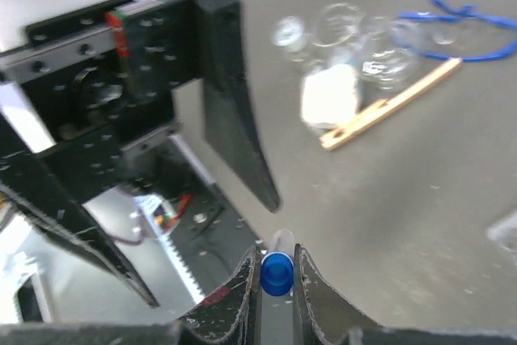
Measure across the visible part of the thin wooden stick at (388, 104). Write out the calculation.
Physical size: about 18.2 cm
Edges: (322, 146), (461, 59)
Size in the image = sqrt((461 - 322)^2 + (146 - 59)^2) = 164 px
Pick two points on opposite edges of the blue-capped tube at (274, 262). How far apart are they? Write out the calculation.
Physical size: about 1.1 cm
Edges: (262, 262), (293, 262)
Size in the image = 293 - 262 = 31 px
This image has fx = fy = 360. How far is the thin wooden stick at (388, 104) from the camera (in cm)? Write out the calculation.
Depth = focal length * physical size / size in the image = 360 * 18.2 / 164 = 40.0 cm
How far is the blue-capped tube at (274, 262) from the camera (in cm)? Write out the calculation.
Depth = focal length * physical size / size in the image = 360 * 1.1 / 31 = 12.8 cm
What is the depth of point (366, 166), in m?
0.43
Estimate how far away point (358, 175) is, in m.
0.43
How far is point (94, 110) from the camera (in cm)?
18.5
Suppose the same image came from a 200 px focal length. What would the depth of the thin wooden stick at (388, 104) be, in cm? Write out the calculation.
Depth = focal length * physical size / size in the image = 200 * 18.2 / 164 = 22.2 cm
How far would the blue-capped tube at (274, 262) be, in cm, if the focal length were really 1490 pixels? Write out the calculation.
Depth = focal length * physical size / size in the image = 1490 * 1.1 / 31 = 52.9 cm
